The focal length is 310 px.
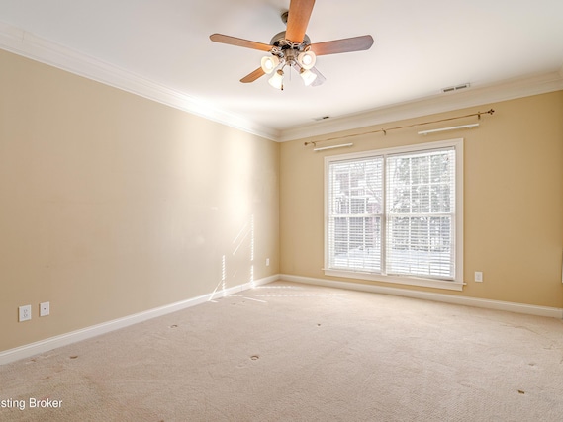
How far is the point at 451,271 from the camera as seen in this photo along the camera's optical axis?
166 inches

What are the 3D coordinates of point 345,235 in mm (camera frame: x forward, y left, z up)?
(5129, -1044, -403)

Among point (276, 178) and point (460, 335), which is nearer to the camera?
point (460, 335)

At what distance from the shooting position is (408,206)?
452 centimetres

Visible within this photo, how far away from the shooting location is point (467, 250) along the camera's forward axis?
13.5 feet

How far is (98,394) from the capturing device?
2.01 metres

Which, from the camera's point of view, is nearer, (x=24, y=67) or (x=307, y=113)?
(x=24, y=67)

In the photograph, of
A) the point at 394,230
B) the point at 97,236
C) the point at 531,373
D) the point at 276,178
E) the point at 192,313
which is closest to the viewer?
the point at 531,373

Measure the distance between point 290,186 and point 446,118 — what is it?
2631mm

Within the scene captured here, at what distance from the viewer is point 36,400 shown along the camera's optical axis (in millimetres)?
1936

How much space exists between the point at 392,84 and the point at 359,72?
594 mm

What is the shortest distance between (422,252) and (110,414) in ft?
13.1

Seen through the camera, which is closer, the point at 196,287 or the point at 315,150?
the point at 196,287

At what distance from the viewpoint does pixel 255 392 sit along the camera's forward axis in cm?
208

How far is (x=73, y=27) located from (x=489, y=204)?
4.77 metres

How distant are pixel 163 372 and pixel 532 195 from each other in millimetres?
4312

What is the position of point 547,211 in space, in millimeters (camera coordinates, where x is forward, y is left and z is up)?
(3675, -3030, 1)

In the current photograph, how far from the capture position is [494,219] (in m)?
3.95

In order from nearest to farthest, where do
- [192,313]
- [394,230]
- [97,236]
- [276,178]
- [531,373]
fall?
[531,373]
[97,236]
[192,313]
[394,230]
[276,178]

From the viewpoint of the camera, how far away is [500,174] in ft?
12.9

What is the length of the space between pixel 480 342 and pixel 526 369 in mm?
502

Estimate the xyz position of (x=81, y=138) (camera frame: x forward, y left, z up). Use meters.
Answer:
(2.95, 1.95, 0.70)

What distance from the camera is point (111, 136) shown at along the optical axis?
126 inches
